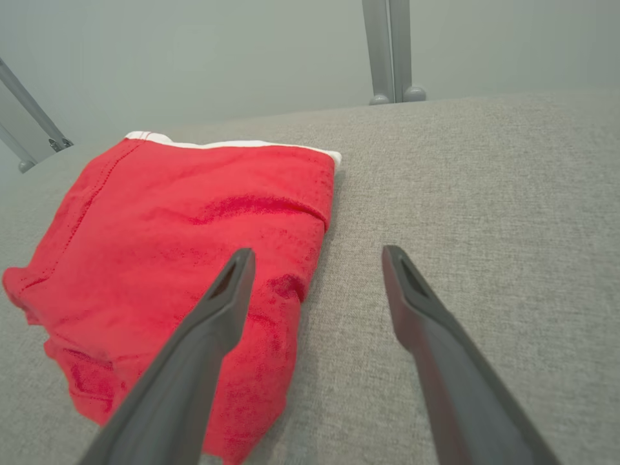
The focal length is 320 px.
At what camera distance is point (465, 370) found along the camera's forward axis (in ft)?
0.213

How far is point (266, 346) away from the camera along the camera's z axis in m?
0.127

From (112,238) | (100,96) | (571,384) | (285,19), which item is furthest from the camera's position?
(100,96)

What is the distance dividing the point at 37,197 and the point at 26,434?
0.307 m

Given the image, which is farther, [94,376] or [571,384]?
[94,376]

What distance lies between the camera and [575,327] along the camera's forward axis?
12.7cm

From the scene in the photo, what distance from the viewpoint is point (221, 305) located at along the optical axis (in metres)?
0.082

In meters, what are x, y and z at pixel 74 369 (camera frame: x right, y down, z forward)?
(-0.107, 0.062, 0.140)

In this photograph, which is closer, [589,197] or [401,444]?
[401,444]

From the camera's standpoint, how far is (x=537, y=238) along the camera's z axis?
159mm

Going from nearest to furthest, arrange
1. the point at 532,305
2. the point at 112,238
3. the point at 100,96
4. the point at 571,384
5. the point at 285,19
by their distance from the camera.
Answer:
1. the point at 571,384
2. the point at 532,305
3. the point at 112,238
4. the point at 285,19
5. the point at 100,96

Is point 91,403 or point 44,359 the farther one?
point 44,359

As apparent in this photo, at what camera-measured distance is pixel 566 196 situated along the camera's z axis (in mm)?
173

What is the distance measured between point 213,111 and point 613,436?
81.3cm

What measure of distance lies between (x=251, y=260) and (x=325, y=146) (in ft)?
0.626

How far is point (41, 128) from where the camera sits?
3.126 feet

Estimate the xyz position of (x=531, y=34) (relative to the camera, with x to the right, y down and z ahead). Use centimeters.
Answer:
(34.4, -30.8, 48.3)

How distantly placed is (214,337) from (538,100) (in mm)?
314

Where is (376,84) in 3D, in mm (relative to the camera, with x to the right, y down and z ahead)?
(128, -283, 609)

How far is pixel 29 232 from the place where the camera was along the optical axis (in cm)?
30.4

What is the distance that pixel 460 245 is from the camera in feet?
0.547

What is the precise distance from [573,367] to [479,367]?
8.8 centimetres

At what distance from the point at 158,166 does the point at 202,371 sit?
6.65 inches
